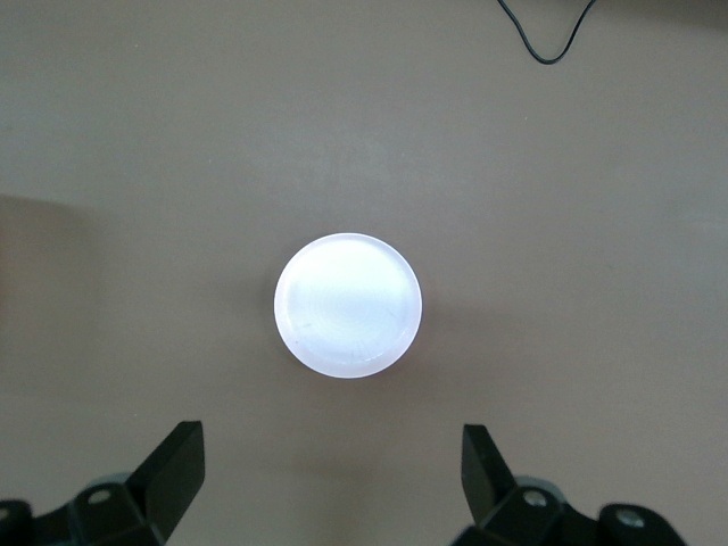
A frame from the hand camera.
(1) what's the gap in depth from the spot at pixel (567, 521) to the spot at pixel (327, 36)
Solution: approximately 44.0cm
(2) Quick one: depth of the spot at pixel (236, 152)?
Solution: approximately 55.4cm
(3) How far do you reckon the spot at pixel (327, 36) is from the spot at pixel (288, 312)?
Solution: approximately 34.6cm
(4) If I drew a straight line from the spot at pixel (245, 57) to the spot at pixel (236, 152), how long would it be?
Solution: approximately 11.7cm
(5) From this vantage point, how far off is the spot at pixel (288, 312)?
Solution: approximately 56.4cm
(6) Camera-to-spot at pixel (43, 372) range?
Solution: approximately 58.1cm
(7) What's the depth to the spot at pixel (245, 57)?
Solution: approximately 54.2cm
